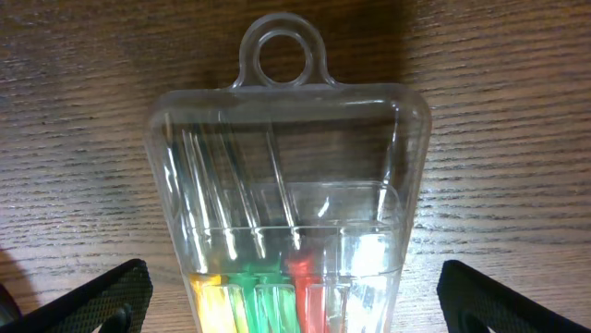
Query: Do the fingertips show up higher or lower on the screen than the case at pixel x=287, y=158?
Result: Lower.
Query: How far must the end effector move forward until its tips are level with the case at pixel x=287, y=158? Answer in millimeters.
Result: Approx. 15 millimeters.
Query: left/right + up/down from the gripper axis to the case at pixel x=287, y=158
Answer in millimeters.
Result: 2 millimeters left and 34 millimeters up.
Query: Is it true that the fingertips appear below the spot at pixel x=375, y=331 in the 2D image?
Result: No.
